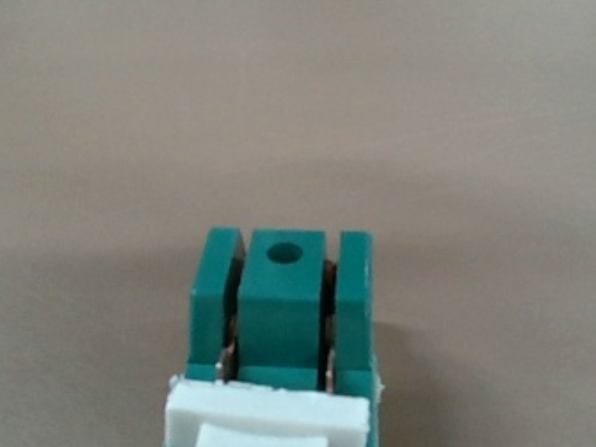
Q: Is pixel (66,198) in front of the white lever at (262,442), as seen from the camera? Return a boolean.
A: false
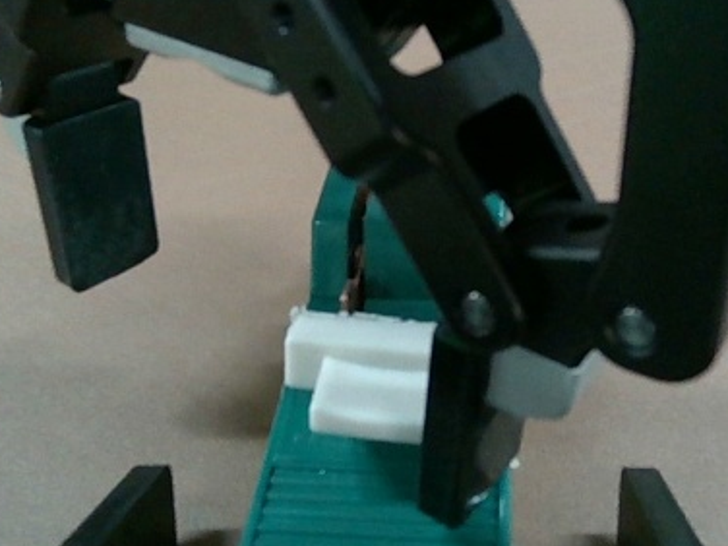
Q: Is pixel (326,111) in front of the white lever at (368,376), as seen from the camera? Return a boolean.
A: true
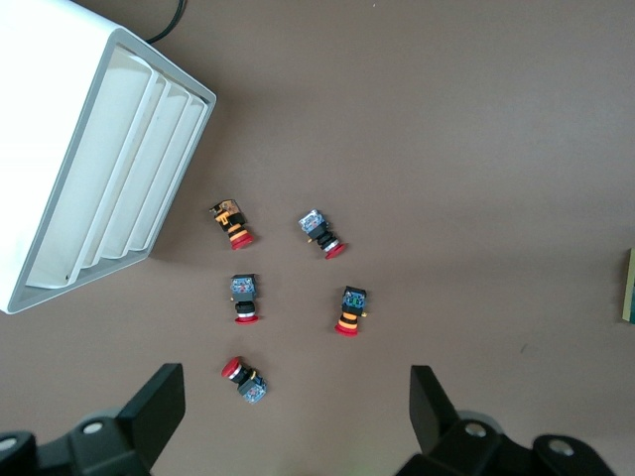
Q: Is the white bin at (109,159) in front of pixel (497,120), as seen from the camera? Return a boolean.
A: true
